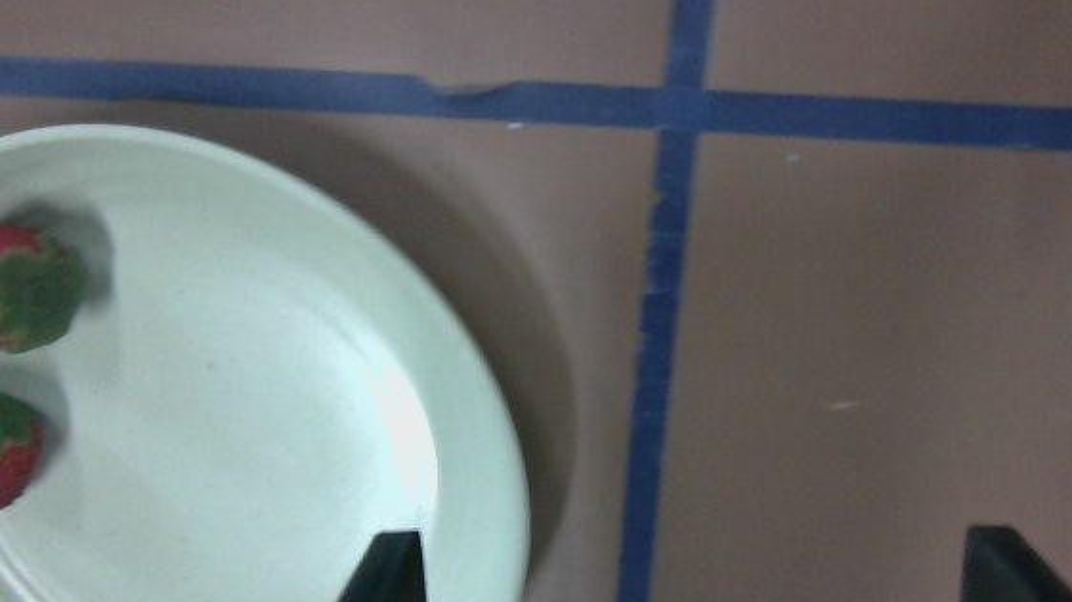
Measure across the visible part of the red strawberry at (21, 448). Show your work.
Real span ≈ 2.4 cm
Edges: (21, 402), (21, 492)
Span in pixels = 492 - 402 = 90 px
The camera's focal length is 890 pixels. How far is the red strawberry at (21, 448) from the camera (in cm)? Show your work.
Distance from the camera = focal length * real span / span in pixels = 890 * 2.4 / 90 = 23.7 cm
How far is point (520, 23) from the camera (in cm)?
20.7
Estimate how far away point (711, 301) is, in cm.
22.5
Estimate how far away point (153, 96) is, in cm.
22.3
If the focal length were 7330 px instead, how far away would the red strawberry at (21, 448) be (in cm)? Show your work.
Distance from the camera = focal length * real span / span in pixels = 7330 * 2.4 / 90 = 195.5 cm
